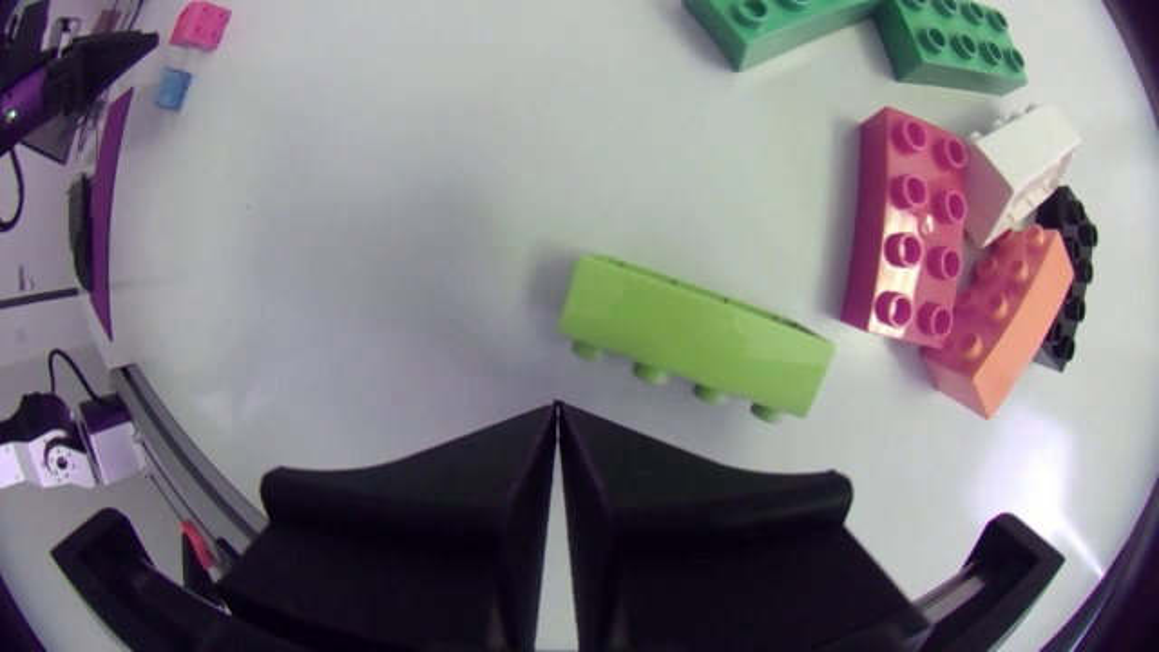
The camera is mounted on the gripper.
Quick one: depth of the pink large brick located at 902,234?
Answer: Estimated at 7.9 centimetres.
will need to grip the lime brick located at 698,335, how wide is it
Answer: Probably around 1.9 centimetres.
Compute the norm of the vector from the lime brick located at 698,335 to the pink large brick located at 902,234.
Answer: I get 6.4 centimetres.
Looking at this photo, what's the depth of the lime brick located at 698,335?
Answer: I'd estimate 8.5 centimetres.
